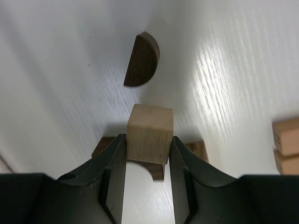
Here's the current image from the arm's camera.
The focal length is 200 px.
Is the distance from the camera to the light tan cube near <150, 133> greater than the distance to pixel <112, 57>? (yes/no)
No

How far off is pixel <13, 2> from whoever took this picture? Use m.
Roughly 0.147 m from the viewpoint.

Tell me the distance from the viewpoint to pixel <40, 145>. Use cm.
Roughly 20.4 cm from the viewpoint.

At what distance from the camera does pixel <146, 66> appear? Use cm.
I'd say 12.8 cm.

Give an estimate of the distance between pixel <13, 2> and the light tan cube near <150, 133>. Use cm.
Just about 14.1 cm.

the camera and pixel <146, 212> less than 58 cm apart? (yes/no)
Yes

